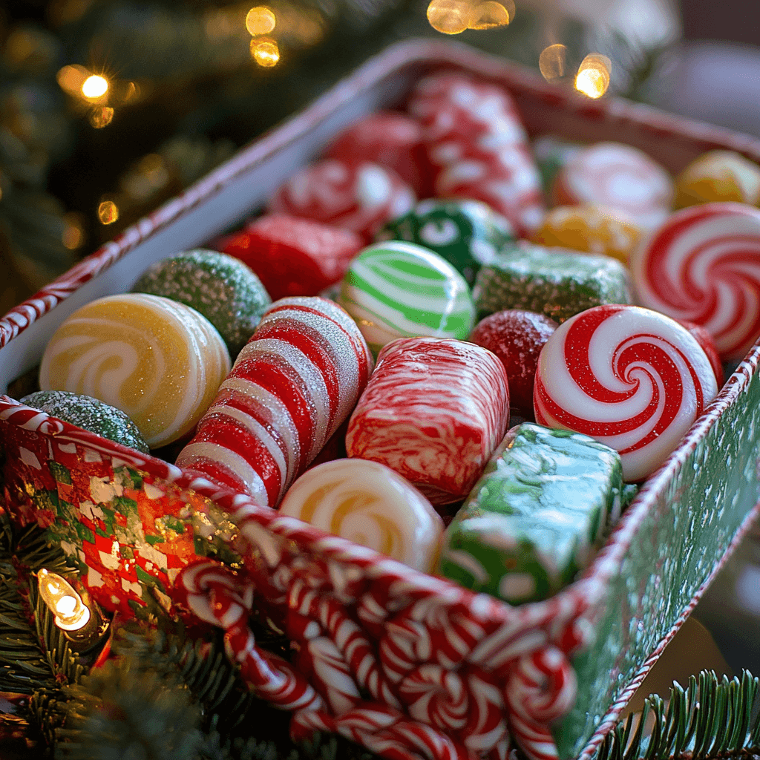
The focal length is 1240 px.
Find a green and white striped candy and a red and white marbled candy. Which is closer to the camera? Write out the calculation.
Green and white striped candy: at (405, 295), depth ≈ 19.1 cm
Red and white marbled candy: at (281, 398), depth ≈ 17.1 cm
Comparison: 17.1 < 19.1
Answer: red and white marbled candy
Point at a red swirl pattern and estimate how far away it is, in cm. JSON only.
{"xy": [625, 382], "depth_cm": 17.6}
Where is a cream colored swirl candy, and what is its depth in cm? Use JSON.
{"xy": [139, 361], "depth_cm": 18.0}
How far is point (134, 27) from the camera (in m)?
0.244
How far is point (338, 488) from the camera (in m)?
0.160
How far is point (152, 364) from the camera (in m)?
0.179
